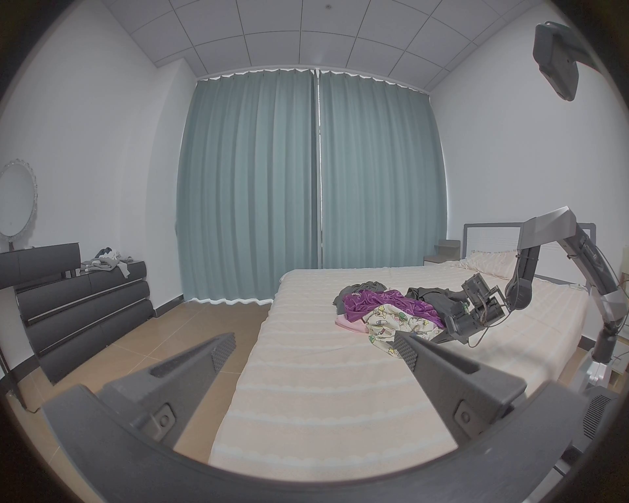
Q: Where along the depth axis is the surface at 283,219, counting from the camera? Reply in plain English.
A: It's roughly 1.69 metres from the lens.
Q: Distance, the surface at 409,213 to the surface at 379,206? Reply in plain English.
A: About 0.41 metres, straight-line.
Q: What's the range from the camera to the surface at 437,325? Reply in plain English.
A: Roughly 0.46 metres.
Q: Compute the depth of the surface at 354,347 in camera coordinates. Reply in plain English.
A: It's 0.43 metres away.
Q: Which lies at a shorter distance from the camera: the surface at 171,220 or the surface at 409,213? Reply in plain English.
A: Closer: the surface at 171,220
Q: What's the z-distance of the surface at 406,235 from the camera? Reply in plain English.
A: About 1.83 metres.
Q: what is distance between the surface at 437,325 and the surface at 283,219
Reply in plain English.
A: Around 1.53 metres, point to point.
